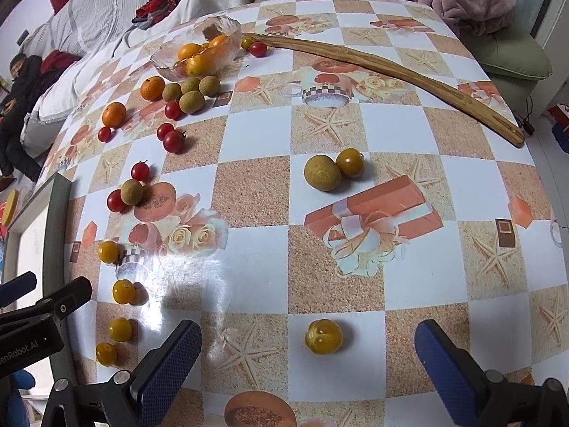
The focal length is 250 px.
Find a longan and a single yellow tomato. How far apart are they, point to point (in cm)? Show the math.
Longan: at (322, 172), depth ~ 17.1 cm
Single yellow tomato: at (324, 337), depth ~ 14.5 cm
Offset across the image ~ 10.5 cm
Depth offset = 17.1 - 14.5 = 2.6 cm
Distance = sqrt(offset across the image**2 + depth offset**2) = sqrt(10.5**2 + 2.6**2) = 10.8 cm
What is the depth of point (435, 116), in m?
0.204
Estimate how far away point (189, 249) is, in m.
0.188
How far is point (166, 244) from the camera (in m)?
0.192
